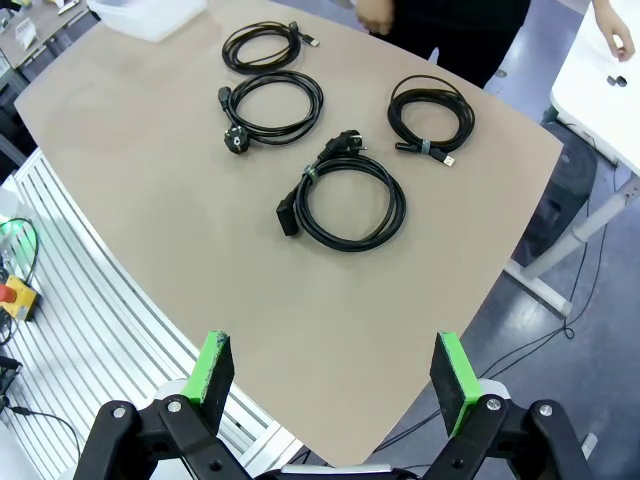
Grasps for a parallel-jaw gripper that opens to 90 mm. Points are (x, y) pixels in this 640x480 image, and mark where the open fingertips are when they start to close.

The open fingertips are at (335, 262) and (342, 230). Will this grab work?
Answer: Yes

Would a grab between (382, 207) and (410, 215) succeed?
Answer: Yes

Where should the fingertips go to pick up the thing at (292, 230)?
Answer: [[381, 198], [411, 198]]

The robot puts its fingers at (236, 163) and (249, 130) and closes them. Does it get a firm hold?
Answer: Yes

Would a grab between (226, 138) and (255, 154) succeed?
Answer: Yes

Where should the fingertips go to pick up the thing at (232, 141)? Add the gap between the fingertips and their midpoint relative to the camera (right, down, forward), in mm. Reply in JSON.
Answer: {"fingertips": [[223, 154], [256, 139]], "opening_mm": 55, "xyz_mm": [-123, -154, 527]}

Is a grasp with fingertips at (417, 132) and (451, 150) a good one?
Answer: No

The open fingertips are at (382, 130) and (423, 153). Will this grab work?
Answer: No

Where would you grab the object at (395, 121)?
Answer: [[450, 129], [473, 142]]

